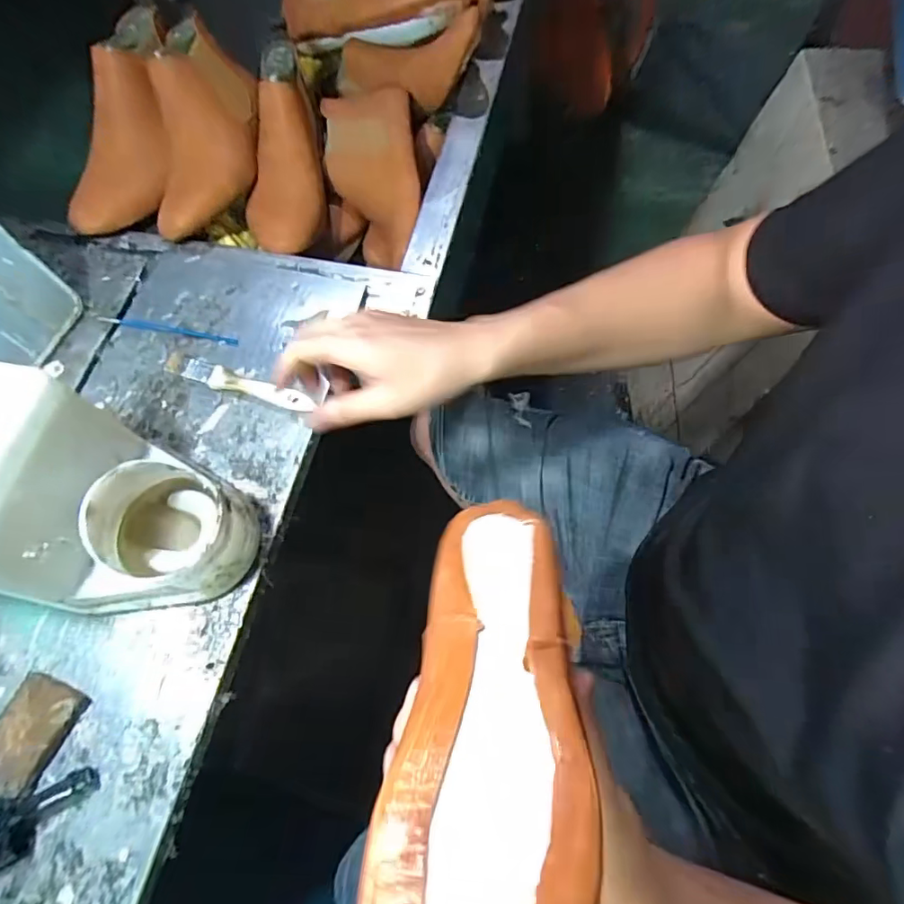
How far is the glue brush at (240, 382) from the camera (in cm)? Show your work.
Edge pixels: (167, 362), (315, 407)
True size parallel to the image plane ~ 14.8 cm
Apparent size = sqrt((315 - 167)**2 + (407 - 362)**2) = 155 px
Focal length ~ 520 px
Depth = focal length * true size / apparent size = 520 * 14.8 / 155 = 49.7 cm
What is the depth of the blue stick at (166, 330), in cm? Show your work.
Edge pixels: (95, 317), (238, 341)
True size parallel to the image plane ~ 14.7 cm
Apparent size = sqrt((238 - 95)**2 + (341 - 317)**2) = 145 px
Depth = focal length * true size / apparent size = 520 * 14.7 / 145 = 52.7 cm
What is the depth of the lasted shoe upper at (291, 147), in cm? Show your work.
Edge pixels: (287, 39), (286, 254)
True size parallel to the image plane ~ 26.1 cm
Apparent size = sqrt((287 - 286)**2 + (254 - 39)**2) = 215 px
Depth = focal length * true size / apparent size = 520 * 26.1 / 215 = 63.1 cm
